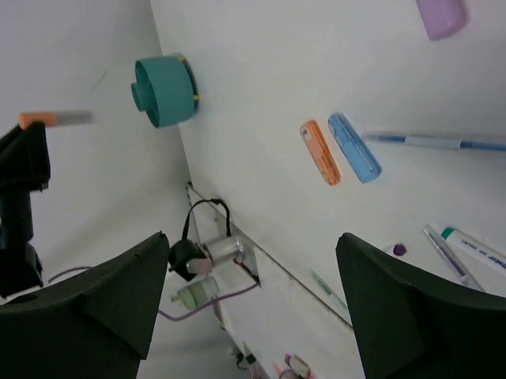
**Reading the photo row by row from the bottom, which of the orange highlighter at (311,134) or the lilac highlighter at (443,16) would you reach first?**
the orange highlighter

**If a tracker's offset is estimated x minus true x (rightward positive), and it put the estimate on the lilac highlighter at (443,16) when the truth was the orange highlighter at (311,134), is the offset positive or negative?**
positive

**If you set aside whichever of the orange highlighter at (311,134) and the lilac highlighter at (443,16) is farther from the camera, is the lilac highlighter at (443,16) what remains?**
yes

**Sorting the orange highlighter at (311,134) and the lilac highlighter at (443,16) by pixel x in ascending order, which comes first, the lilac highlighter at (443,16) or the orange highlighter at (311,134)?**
the orange highlighter

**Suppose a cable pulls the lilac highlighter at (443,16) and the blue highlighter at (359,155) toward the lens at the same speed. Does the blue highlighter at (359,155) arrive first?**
no

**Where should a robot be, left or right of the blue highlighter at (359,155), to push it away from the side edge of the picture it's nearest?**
right

